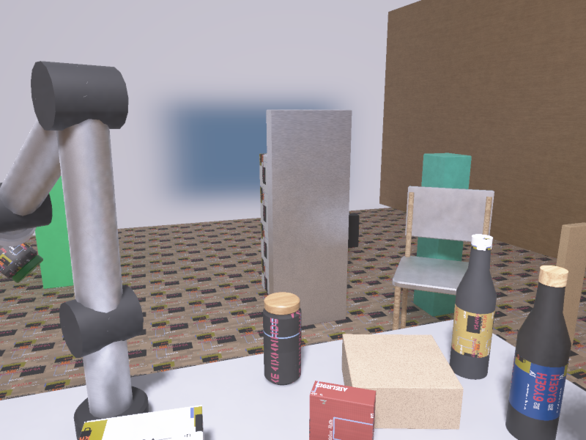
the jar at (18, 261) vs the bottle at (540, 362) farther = the jar
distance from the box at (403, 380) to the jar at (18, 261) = 0.7 m
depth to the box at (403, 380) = 0.6 m
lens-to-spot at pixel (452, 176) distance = 2.5 m
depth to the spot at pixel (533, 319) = 0.5 m
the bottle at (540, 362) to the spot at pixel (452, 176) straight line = 2.1 m
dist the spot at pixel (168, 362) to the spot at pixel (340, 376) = 1.7 m
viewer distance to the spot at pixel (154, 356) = 2.2 m
